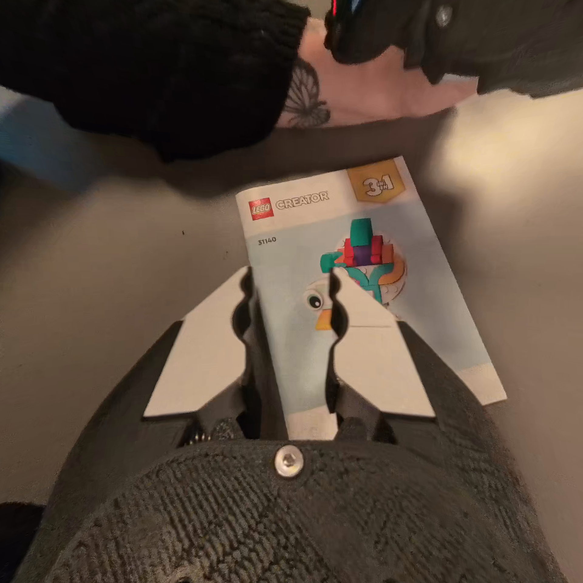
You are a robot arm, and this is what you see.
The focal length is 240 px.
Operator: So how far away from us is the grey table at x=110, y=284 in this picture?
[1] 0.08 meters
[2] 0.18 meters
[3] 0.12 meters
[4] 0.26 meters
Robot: [2] 0.18 meters
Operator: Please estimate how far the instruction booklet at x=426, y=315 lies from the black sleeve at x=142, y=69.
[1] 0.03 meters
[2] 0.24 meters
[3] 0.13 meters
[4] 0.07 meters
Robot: [2] 0.24 meters
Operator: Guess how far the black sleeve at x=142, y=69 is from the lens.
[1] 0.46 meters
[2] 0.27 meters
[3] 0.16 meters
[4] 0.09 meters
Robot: [3] 0.16 meters
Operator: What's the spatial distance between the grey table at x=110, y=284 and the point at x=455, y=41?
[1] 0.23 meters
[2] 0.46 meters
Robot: [1] 0.23 meters
